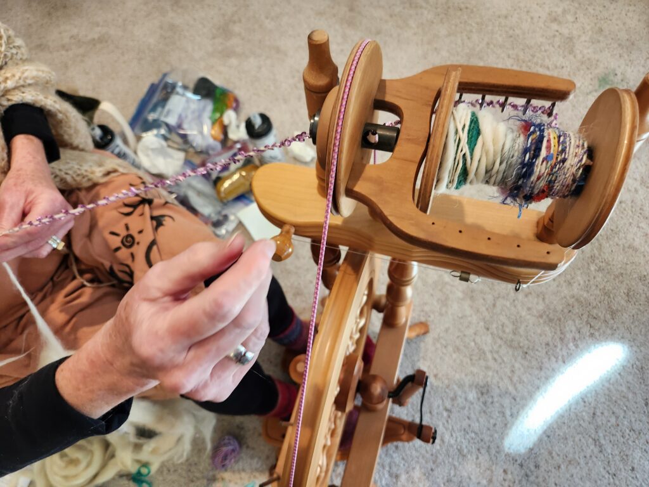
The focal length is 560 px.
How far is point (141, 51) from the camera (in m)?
1.440
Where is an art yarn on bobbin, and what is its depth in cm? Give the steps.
Position in the image: (511, 158)
Edges: (443, 146), (588, 169)
Apparent size = sqrt((588 - 443)^2 + (169 - 146)^2) = 147 px
Real size ≈ 13.7 cm
Distance from the camera = focal length * real size / apparent size = 560 * 13.7 / 147 = 52.2 cm
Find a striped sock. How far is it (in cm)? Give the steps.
Position in the image: (294, 335)
Edges: (286, 347), (303, 321)
Apparent size = sqrt((303 - 286)^2 + (347 - 321)^2) = 31 px
Real size ≈ 5.4 cm
Distance from the camera = focal length * real size / apparent size = 560 * 5.4 / 31 = 97.5 cm
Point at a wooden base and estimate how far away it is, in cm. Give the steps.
Position in the image: (377, 238)
Edges: (255, 194), (571, 259)
Apparent size = sqrt((571 - 255)^2 + (259 - 194)^2) = 323 px
Real size ≈ 35.5 cm
Distance from the camera = focal length * real size / apparent size = 560 * 35.5 / 323 = 61.5 cm
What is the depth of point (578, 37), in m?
1.340
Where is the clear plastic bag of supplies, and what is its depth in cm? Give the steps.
Position in the image: (185, 112)
Edges: (135, 110), (236, 110)
Apparent size = 236 - 135 = 101 px
Real size ≈ 23.5 cm
Distance from the camera = focal length * real size / apparent size = 560 * 23.5 / 101 = 130.3 cm
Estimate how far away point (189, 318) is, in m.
0.411
